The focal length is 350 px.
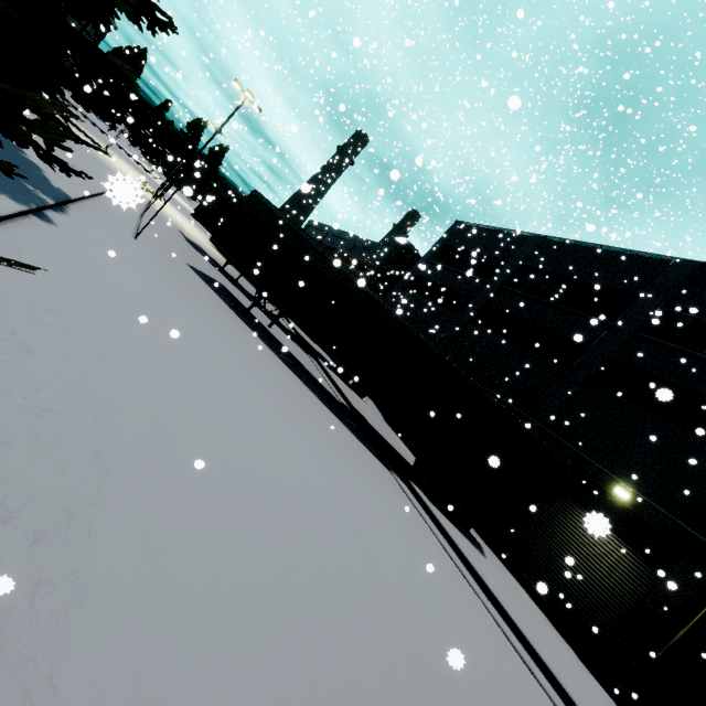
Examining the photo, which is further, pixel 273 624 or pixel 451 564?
pixel 451 564

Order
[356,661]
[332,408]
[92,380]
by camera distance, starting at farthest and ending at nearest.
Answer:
[332,408] → [92,380] → [356,661]

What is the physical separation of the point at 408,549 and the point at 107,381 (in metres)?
6.44

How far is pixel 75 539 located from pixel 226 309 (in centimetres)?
1141

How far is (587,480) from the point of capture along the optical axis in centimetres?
1429

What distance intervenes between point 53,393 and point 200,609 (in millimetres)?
2479

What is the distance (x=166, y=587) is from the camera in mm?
2861

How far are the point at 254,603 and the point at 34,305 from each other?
4.37m

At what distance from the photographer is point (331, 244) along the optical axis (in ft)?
147

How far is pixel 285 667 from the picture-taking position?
3072 mm

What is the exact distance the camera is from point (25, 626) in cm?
200

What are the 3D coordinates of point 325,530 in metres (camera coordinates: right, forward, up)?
(-0.42, 5.51, -2.76)

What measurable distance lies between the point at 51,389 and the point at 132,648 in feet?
8.14

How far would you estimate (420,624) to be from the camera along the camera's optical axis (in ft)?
17.6

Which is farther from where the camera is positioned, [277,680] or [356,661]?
[356,661]

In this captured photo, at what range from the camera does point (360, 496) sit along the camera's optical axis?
779cm

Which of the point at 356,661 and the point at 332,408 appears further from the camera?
the point at 332,408

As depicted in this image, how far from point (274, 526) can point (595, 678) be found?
516 inches

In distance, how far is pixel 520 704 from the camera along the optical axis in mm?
5645

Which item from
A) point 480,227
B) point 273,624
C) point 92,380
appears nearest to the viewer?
point 273,624

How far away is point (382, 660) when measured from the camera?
4059mm

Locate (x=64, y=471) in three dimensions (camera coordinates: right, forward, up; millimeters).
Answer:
(-2394, 2930, -984)

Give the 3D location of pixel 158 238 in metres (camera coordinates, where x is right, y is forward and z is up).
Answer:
(-7.61, 13.80, 4.46)
